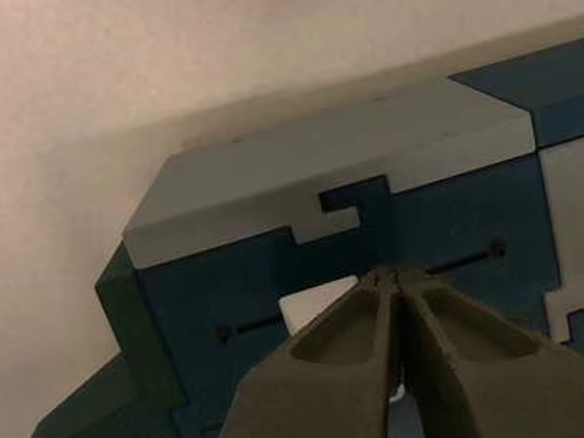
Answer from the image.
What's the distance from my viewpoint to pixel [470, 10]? About 217mm.
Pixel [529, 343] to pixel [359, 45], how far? About 152mm.
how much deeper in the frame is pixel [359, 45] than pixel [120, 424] About 56mm.
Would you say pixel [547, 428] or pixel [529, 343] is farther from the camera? Pixel [529, 343].
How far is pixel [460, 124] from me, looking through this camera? About 150mm.
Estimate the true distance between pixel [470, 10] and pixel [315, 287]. About 126mm.
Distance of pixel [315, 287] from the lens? About 153mm.
